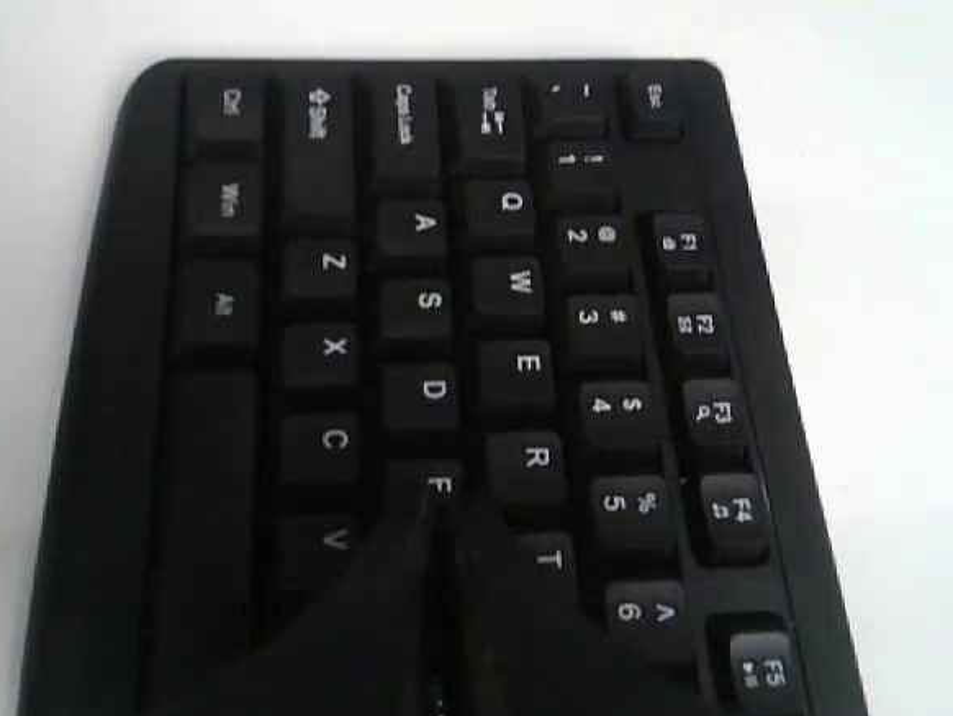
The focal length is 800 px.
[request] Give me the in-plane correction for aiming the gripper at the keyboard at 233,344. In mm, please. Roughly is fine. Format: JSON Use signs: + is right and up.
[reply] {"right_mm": -38, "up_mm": 22}
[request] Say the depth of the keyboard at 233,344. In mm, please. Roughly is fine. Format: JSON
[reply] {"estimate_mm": 154}
